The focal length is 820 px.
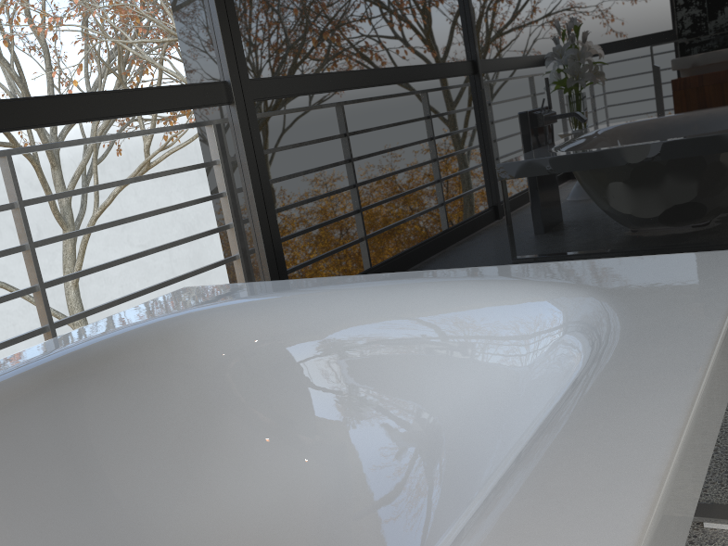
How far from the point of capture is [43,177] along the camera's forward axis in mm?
16847

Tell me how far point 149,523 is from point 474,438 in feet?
2.06

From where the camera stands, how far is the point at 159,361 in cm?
168

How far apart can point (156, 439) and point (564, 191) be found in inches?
66.5

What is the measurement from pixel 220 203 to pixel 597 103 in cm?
486

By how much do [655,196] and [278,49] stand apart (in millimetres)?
1491

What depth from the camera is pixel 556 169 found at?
9.07 feet

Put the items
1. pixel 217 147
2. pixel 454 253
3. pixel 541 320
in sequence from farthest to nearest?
pixel 217 147
pixel 454 253
pixel 541 320

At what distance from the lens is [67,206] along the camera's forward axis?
17.2 m

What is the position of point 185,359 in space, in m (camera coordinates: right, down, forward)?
(-0.37, 0.18, 1.71)

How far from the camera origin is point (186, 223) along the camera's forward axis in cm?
480

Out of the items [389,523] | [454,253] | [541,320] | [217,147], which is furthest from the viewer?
[217,147]

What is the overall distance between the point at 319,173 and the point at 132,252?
176 centimetres

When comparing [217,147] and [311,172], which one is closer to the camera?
[311,172]

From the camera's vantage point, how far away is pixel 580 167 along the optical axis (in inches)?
107

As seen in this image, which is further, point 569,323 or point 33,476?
point 33,476

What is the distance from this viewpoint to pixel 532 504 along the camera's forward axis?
0.69 m

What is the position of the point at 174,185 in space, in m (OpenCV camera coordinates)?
(-1.11, -0.51, 4.78)

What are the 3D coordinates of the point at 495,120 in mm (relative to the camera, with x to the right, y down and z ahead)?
(448, -518, 2824)

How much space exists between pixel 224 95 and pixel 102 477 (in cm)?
202

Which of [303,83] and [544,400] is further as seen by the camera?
[303,83]

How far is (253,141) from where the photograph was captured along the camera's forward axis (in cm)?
333

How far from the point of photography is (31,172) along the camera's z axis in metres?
4.07
